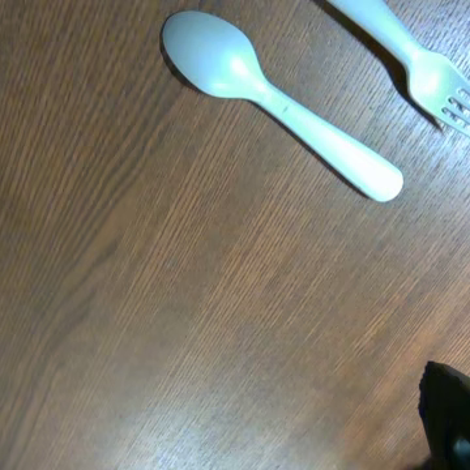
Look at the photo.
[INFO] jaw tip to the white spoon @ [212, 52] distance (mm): 169
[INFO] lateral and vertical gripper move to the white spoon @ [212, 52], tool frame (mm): right 8 and up 66
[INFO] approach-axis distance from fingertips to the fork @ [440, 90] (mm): 167
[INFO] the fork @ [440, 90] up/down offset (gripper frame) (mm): up 47
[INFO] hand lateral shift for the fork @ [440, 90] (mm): right 131
